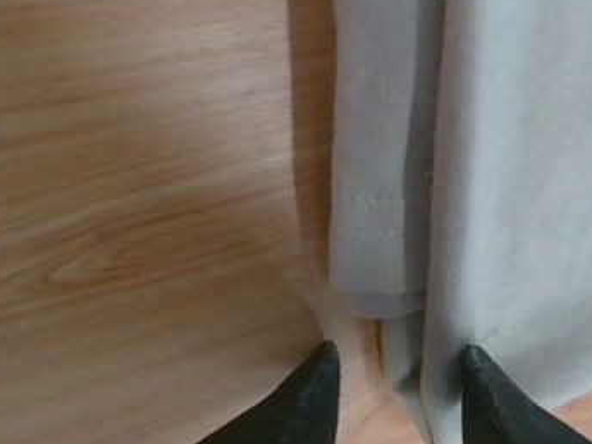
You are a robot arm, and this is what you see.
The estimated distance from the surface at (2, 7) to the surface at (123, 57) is 17 mm.
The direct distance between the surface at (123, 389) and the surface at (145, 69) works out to 61 mm.
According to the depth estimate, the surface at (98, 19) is 109 mm from the camera.
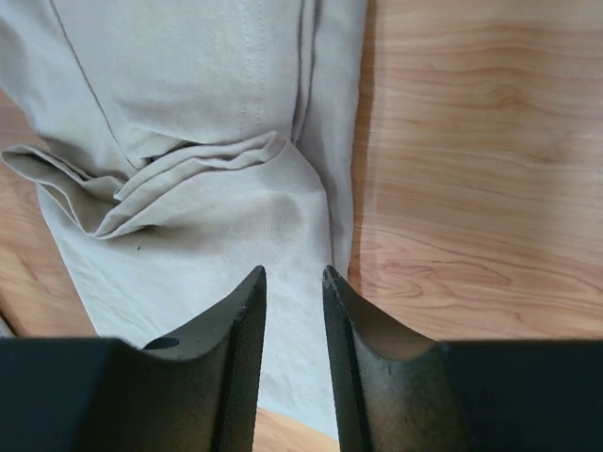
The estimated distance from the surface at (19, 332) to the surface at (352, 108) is 597 mm.
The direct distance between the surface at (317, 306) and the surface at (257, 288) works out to 74 mm.
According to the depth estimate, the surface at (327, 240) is 164 mm from the camera.
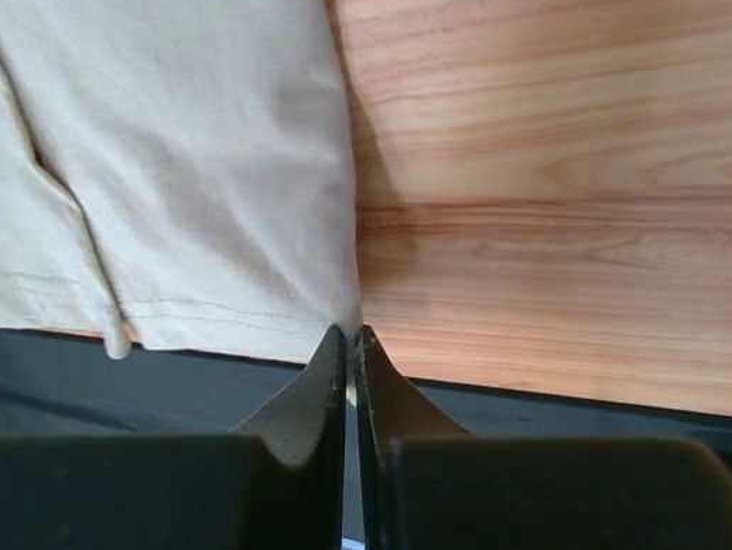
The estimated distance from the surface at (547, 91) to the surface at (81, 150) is 141 mm.
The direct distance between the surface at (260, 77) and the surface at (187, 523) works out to 122 mm.
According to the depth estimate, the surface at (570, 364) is 161 mm from the camera.
